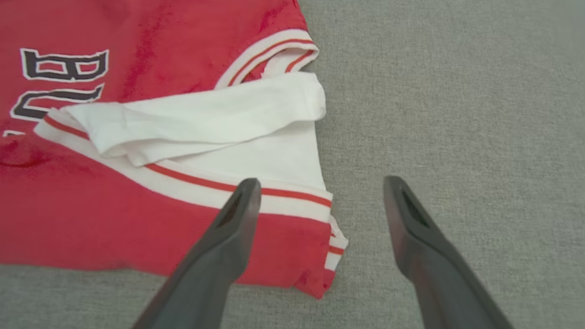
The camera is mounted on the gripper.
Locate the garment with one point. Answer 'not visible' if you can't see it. [114, 200]
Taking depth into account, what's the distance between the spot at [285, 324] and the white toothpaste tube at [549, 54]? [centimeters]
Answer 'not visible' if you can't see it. not visible
